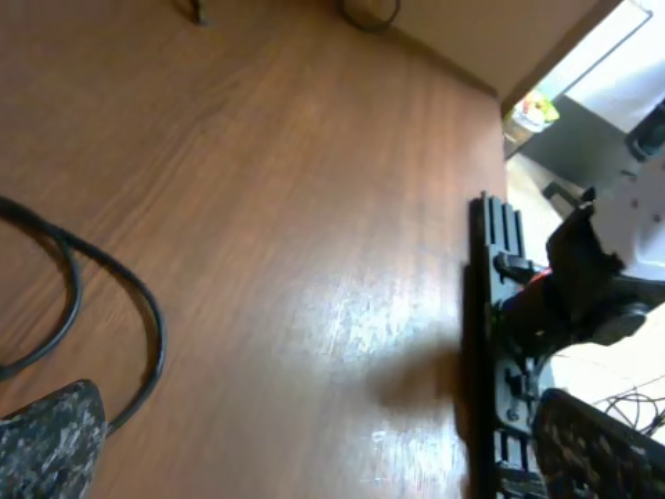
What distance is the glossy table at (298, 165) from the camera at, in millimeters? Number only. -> 474
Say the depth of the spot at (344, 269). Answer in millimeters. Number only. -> 422
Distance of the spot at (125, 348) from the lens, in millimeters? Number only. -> 298
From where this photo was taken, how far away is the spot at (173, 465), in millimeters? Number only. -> 272
